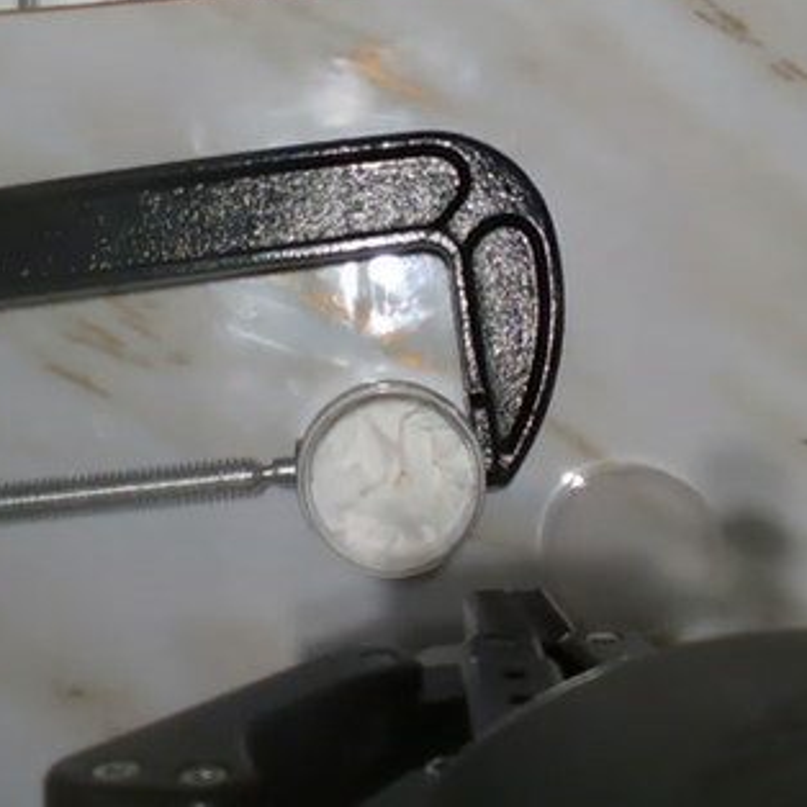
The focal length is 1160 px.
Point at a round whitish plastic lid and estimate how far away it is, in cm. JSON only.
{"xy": [391, 474], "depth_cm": 40.6}
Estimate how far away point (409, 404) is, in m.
0.401
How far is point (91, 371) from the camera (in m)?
0.467
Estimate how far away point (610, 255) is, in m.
0.455
